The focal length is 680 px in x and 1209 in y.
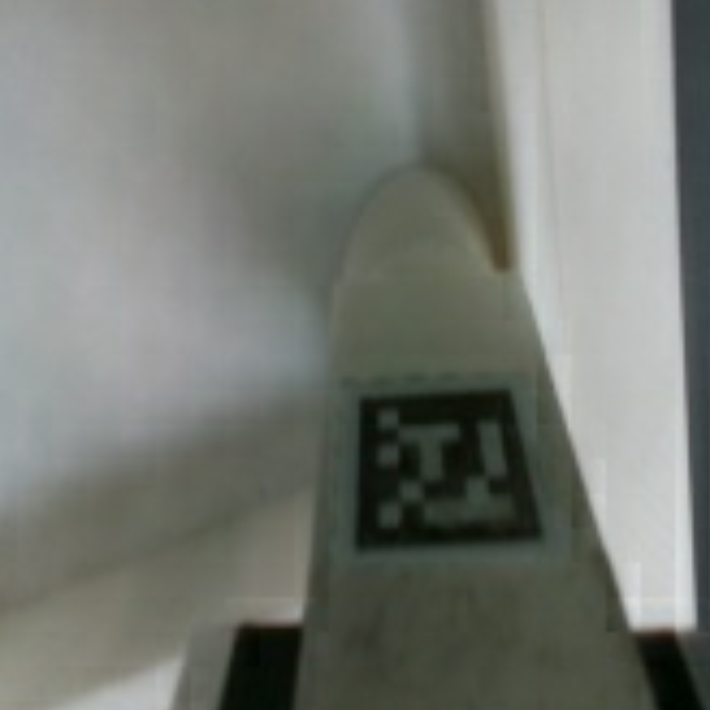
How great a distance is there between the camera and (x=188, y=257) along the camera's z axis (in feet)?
0.469

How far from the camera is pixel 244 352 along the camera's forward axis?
0.147m

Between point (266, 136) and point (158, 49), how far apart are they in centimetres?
2.2

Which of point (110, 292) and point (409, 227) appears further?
point (110, 292)

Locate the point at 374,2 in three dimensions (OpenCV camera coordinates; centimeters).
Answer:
(0.4, -3.8, 13.1)

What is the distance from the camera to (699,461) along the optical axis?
155mm

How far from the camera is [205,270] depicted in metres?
0.143

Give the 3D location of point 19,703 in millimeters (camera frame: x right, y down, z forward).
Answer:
(-67, 39, 144)

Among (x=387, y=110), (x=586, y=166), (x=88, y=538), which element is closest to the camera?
(x=586, y=166)

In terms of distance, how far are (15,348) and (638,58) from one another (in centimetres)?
12.6

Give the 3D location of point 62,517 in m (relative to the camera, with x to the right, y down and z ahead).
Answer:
(-0.064, 0.020, 0.156)

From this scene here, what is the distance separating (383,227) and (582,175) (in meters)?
0.037

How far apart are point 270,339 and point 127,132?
0.119 feet

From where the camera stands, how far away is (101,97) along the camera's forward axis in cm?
13.6

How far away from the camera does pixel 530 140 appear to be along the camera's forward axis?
0.362 feet

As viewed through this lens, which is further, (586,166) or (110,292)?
(110,292)

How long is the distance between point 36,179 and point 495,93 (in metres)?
0.090

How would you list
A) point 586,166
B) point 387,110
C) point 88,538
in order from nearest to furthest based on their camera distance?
point 586,166, point 387,110, point 88,538

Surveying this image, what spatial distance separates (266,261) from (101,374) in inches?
1.48

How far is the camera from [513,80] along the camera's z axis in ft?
0.355

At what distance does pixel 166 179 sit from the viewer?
5.49 inches

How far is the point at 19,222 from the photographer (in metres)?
0.142

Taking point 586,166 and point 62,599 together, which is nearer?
point 586,166
